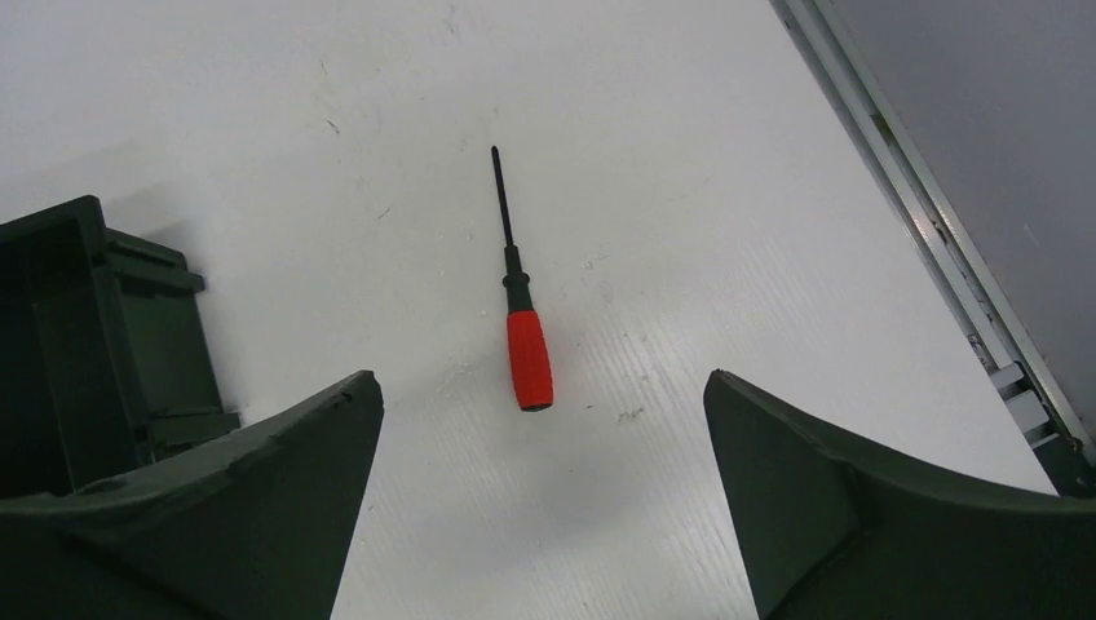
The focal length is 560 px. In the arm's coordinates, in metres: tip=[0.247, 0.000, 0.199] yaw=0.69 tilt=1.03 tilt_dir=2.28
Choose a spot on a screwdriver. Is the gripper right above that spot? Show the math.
Screwdriver: pixel (530, 367)
Where the gripper would land: (555, 390)
Gap right in the picture ≈ -0.015 m
Gap up in the picture ≈ 0.012 m
Picture right, in the arm's axes = (cos(yaw), sin(yaw)) = (cos(0.69), sin(0.69)) = (0.771, 0.637)
Picture up, in the arm's axes = (-sin(yaw), cos(yaw)) = (-0.637, 0.771)
Move = gap right × picture right + gap up × picture up = -0.015 × (0.771, 0.637) + 0.012 × (-0.637, 0.771) = (-0.019, 0.000) m
Goal = tip + move = (0.247, 0.000) + (-0.019, 0.000) = (0.228, 0.000) m
Distance to move = √((-0.019)² + 0.000²) = 0.019 m
Lined up (within 0.02 m)? 0.019 < 0.02, so yes
